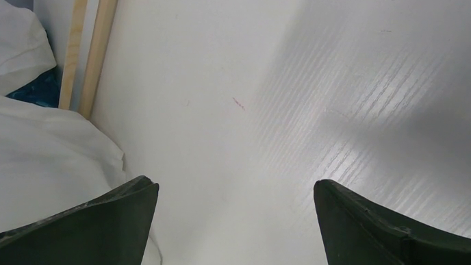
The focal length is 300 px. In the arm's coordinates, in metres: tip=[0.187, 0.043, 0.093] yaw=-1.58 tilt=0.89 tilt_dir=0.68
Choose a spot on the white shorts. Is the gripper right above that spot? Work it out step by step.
White shorts: at (14, 158)
Going straight down, the gripper lands at: (312, 152)
Error right in the picture ≈ -0.288 m
Error up in the picture ≈ -0.031 m
Picture right, in the arm's axes = (cos(yaw), sin(yaw)) = (cos(-1.58), sin(-1.58)) = (-0.009, -1.000)
Picture up, in the arm's axes = (-sin(yaw), cos(yaw)) = (1.000, -0.009)
Move = error right × picture right + error up × picture up = -0.288 × (-0.009, -1.000) + (-0.031) × (1.000, -0.009) = (-0.028, 0.288) m
Target = tip + move = (0.187, 0.043) + (-0.028, 0.288) = (0.159, 0.331) m
Distance to move = √((-0.028)² + 0.288²) = 0.289 m
Lined up (within 0.02 m)? 0.289 ≥ 0.02, so no
